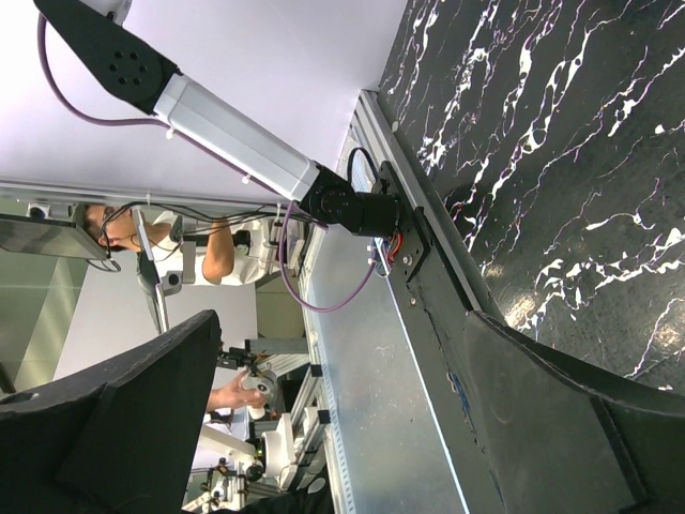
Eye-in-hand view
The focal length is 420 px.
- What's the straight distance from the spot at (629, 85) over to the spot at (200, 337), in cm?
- 32.5 cm
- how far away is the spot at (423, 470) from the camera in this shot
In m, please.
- I'd say 0.510 m.
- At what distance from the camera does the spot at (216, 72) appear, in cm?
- 70.8 cm from the camera.
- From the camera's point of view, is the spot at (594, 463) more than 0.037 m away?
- yes
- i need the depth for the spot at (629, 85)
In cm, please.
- Estimated at 28.8 cm.
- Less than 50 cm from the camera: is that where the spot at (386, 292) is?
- no
